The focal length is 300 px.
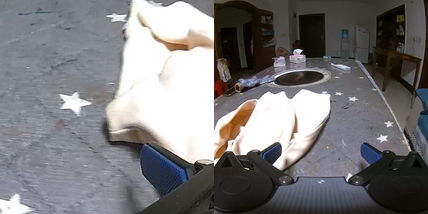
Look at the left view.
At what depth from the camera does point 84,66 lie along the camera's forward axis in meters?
0.269

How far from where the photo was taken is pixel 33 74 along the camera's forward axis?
0.254 meters

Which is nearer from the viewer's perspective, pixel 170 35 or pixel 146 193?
pixel 146 193

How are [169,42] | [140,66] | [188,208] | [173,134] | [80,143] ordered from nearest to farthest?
1. [188,208]
2. [173,134]
3. [80,143]
4. [140,66]
5. [169,42]

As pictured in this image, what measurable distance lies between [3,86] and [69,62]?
0.215 feet

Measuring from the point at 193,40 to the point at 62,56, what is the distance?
0.394 ft

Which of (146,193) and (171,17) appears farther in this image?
(171,17)

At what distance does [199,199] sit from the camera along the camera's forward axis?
0.268ft

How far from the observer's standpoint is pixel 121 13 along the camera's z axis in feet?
1.129

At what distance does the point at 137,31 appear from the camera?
0.994 ft

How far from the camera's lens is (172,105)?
0.613ft

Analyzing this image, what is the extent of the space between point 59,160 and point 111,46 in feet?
0.456

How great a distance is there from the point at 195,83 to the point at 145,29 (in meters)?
0.133

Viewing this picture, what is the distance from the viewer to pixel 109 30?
1.039 feet

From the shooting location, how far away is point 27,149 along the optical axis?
20.1 cm

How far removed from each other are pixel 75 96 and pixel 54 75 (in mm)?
30

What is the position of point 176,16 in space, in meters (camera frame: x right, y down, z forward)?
(0.081, -0.097, 0.321)

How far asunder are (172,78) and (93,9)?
0.594 ft

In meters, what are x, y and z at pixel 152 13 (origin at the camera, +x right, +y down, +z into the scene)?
(0.052, -0.099, 0.315)

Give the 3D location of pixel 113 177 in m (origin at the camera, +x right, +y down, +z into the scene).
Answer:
(0.006, 0.047, 0.196)

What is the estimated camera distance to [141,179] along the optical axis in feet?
0.650

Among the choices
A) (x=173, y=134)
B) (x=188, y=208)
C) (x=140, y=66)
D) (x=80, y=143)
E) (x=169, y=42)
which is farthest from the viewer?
(x=169, y=42)
